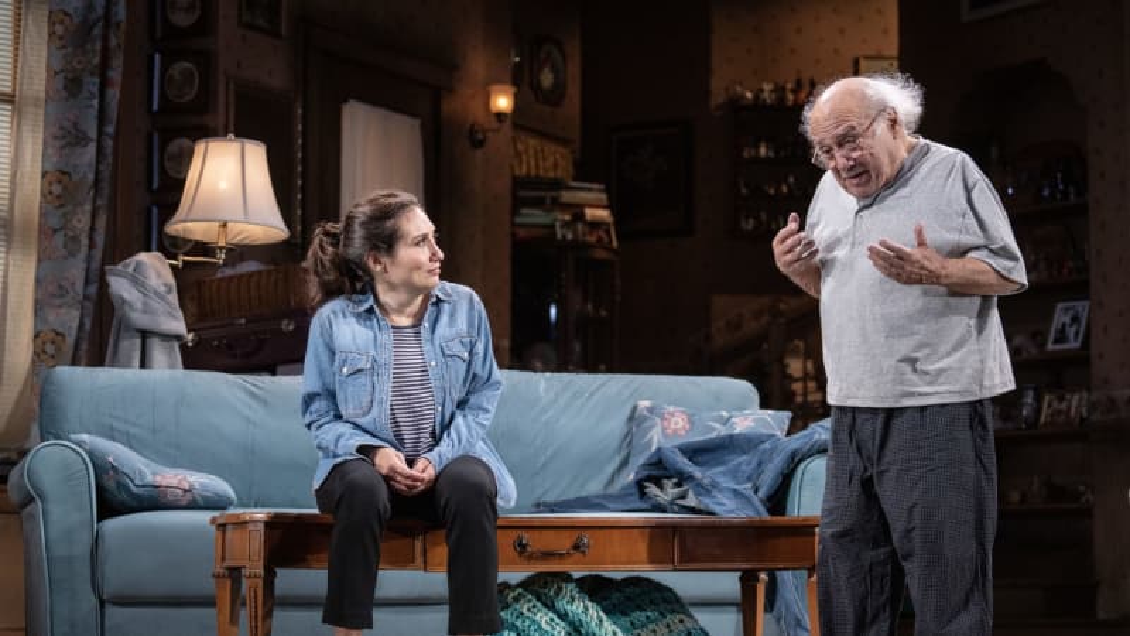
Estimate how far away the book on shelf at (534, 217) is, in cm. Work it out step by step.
Endpoints: (513, 216), (555, 217)
Real span ≈ 31.3 cm
Span in pixels = √((555 − 513)² + (217 − 216)²) = 42 px
Focal length ≈ 1480 px
Depth = focal length × real span ÷ span in pixels = 1480 × 31.3 ÷ 42 = 1103.0 cm
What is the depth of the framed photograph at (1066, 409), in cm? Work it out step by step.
Endpoints: (1039, 409), (1088, 410)
Real span ≈ 26.7 cm
Span in pixels = √((1088 − 1039)² + (410 − 409)²) = 49 px
Depth = focal length × real span ÷ span in pixels = 1480 × 26.7 ÷ 49 = 806.4 cm
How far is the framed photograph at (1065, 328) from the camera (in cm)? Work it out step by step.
Endpoints: (1073, 301), (1063, 350)
Real span ≈ 28.1 cm
Span in pixels = √((1073 − 1063)² + (350 − 301)²) = 50 px
Depth = focal length × real span ÷ span in pixels = 1480 × 28.1 ÷ 50 = 831.8 cm
